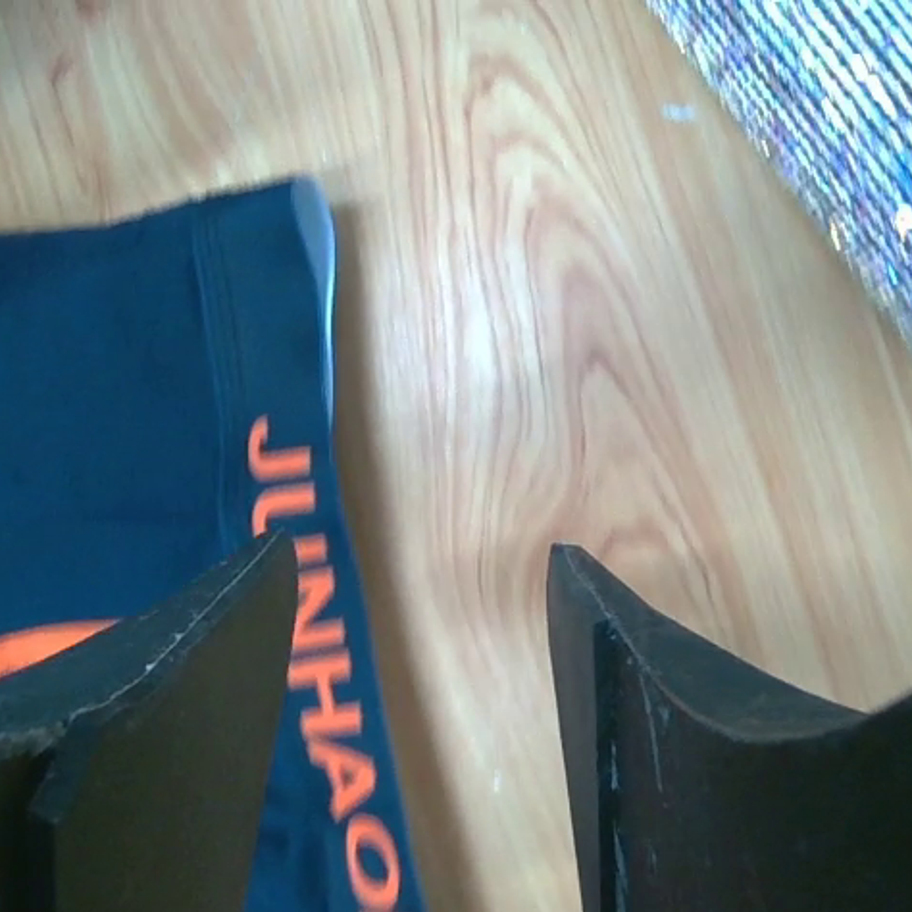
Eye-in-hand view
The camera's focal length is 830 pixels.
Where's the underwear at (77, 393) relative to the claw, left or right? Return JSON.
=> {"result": "left"}
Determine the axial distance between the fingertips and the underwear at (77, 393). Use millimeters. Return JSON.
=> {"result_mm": 72}
